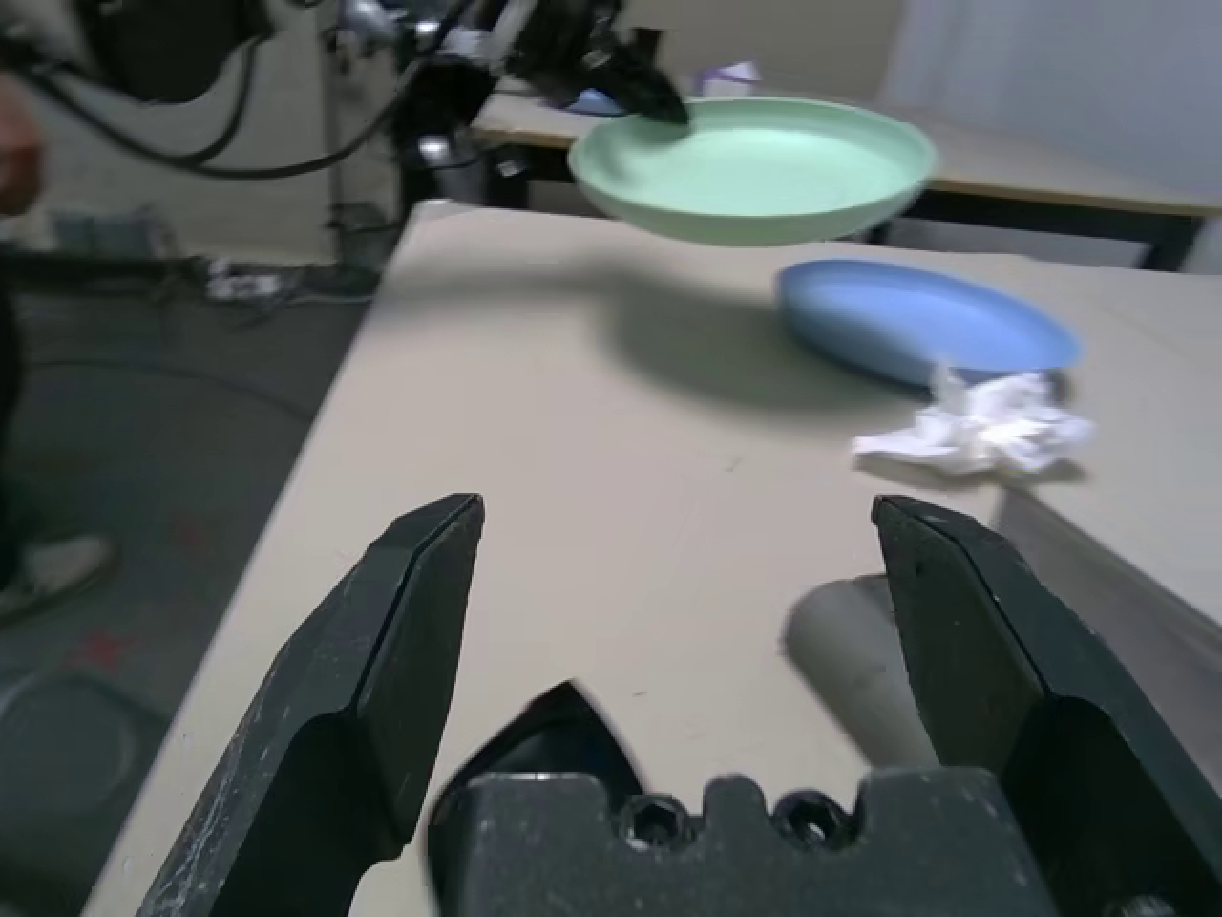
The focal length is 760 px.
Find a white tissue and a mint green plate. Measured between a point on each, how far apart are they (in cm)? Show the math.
White tissue: pixel (1003, 425), depth ~ 36.1 cm
Mint green plate: pixel (760, 170), depth ~ 43.8 cm
Difference across the image ~ 18.1 cm
Depth difference = 43.8 - 36.1 = 7.7 cm
Total distance = sqrt(difference across the image**2 + depth difference**2) = sqrt(18.1**2 + 7.7**2) = 19.7 cm
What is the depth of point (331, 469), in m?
0.29
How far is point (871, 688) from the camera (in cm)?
21.8
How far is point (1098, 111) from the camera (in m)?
1.98
